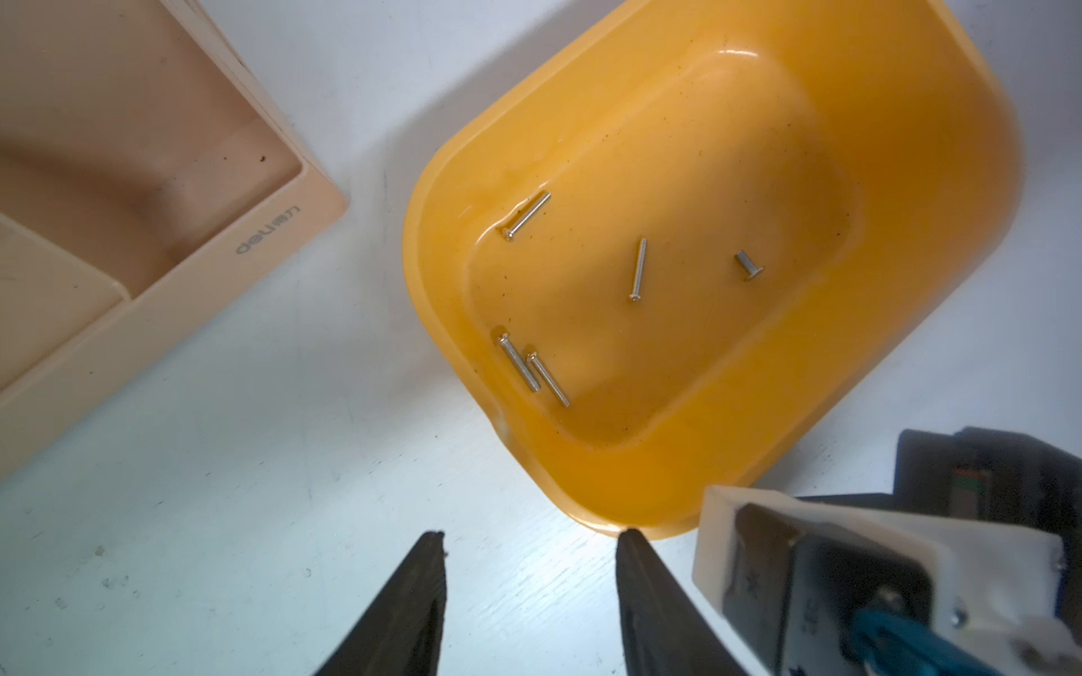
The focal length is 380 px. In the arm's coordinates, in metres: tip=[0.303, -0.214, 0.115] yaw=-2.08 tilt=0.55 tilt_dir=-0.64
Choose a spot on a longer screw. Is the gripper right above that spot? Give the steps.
Longer screw: pixel (505, 339)
Spot straight below the gripper: (527, 492)
Offset right in the picture ≈ -0.007 m
Offset up in the picture ≈ 0.054 m
Picture right, in the arm's axes = (cos(yaw), sin(yaw)) = (cos(-2.08), sin(-2.08)) = (-0.487, -0.873)
Picture up, in the arm's axes = (-sin(yaw), cos(yaw)) = (0.873, -0.487)
Move = offset right × picture right + offset up × picture up = -0.007 × (-0.487, -0.873) + 0.054 × (0.873, -0.487) = (0.051, -0.020) m
New position = tip + move = (0.303, -0.214) + (0.051, -0.020) = (0.354, -0.234) m
Distance to move = √(0.051² + (-0.020)²) = 0.055 m
Lined up (within 0.02 m)? 0.055 ≥ 0.02, so no
